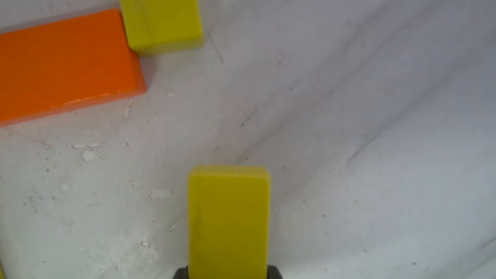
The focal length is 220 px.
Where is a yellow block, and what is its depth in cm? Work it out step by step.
Location: (238, 277)
Edges: (189, 261), (266, 261)
Span in pixels = 266 − 189 = 77 px
Real span ≈ 2.7 cm
Distance from the camera = focal length × real span / span in pixels = 220 × 2.7 / 77 = 7.7 cm
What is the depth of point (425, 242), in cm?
11.8
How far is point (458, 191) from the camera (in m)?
0.115
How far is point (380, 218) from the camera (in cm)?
11.5
